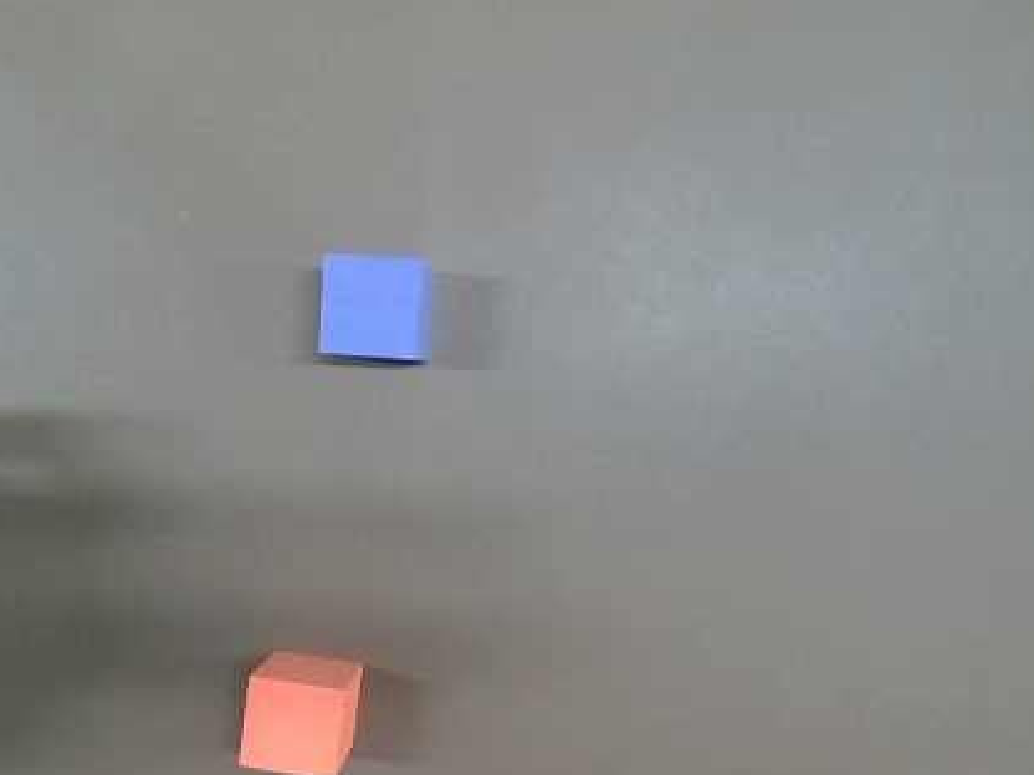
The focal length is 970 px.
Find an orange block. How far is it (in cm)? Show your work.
Location: (299, 724)
Edges: (292, 772), (308, 657)
Apparent span = √((308 − 292)² + (772 − 657)²) = 116 px
True span ≈ 7.4 cm
Distance = focal length × true span ÷ apparent span = 970 × 7.4 ÷ 116 = 61.9 cm
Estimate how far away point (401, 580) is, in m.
0.654
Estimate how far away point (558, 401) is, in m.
0.636
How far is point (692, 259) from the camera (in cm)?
62.2
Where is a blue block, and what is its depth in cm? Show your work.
Location: (376, 301)
Edges: (322, 303), (431, 311)
Apparent span = √((431 − 322)² + (311 − 303)²) = 109 px
True span ≈ 6.6 cm
Distance = focal length × true span ÷ apparent span = 970 × 6.6 ÷ 109 = 58.7 cm
